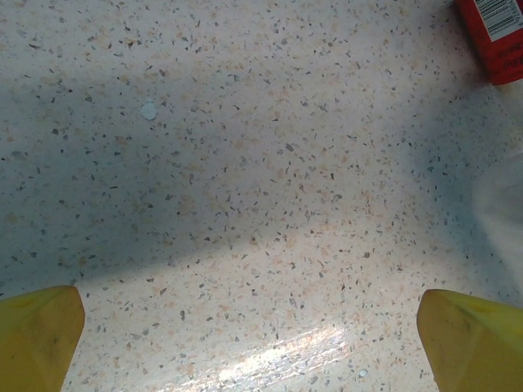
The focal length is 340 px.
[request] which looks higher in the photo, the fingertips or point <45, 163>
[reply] In the photo, point <45, 163> appears higher than the fingertips.
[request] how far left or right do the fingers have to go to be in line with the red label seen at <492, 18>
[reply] Close to 148 millimeters right.
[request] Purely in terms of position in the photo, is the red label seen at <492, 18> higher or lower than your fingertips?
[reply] In the photo, the red label seen at <492, 18> appears higher than the fingertips.
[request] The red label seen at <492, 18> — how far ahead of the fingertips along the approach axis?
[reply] Estimated 164 millimeters.
